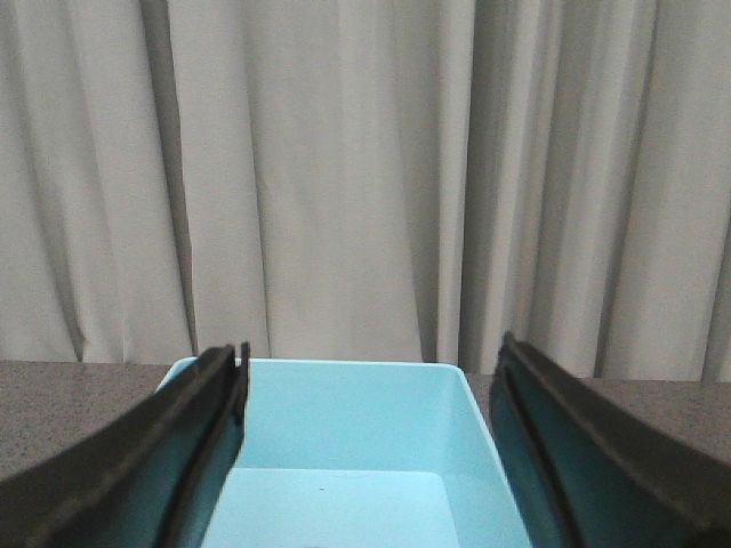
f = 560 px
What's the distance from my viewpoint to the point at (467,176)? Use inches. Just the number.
26.4
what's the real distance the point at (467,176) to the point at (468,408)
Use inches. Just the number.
12.9
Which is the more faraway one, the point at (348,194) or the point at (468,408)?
point at (348,194)
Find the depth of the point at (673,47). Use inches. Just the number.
24.3
